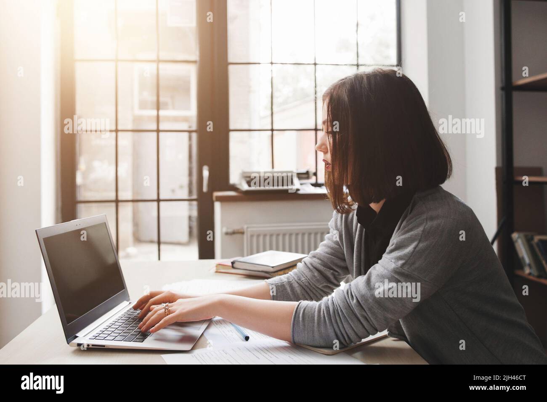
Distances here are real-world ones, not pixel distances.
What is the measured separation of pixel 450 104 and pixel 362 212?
197cm

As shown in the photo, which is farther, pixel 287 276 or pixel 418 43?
pixel 418 43

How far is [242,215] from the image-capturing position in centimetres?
255

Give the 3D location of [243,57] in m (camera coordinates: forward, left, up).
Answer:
(2.74, 0.19, 0.94)

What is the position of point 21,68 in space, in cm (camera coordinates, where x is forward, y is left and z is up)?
(230, 139, 73)

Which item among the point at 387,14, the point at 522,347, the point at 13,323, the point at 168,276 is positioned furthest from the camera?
the point at 387,14

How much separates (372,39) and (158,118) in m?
1.54

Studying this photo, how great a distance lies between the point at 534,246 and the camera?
2.21 metres

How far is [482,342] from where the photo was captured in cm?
88

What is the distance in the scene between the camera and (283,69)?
279 centimetres

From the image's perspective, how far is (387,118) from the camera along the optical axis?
0.90 meters

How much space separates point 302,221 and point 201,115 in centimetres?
93

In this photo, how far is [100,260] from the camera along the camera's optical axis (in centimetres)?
102

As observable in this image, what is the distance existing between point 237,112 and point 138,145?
673mm

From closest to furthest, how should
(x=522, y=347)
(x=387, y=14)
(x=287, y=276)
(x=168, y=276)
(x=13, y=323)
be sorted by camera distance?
(x=522, y=347)
(x=287, y=276)
(x=168, y=276)
(x=13, y=323)
(x=387, y=14)

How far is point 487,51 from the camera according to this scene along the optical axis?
2432 mm

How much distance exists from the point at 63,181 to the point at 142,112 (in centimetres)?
65

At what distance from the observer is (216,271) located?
1513mm

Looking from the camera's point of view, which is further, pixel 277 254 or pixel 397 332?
pixel 277 254

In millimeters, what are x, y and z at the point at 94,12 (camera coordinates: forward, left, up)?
(2615, 1123, 1178)

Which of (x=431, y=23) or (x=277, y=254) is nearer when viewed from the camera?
(x=277, y=254)

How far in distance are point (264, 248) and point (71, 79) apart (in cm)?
159

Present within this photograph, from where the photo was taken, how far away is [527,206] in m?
2.40
